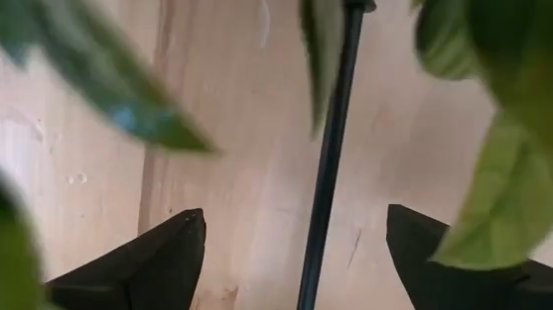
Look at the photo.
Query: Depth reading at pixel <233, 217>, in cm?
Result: Looks like 12.6 cm.
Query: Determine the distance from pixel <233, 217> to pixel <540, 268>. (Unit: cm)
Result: ~9.3 cm
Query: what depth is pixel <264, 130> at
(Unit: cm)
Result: Around 11.5 cm.
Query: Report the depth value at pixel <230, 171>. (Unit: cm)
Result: I'd say 12.0 cm.
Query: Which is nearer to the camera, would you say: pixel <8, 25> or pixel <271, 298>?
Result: Pixel <8, 25>, by the look of it.
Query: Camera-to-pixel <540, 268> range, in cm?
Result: Its depth is about 6.4 cm.
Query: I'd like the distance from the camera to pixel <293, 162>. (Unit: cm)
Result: It's about 11.8 cm away.
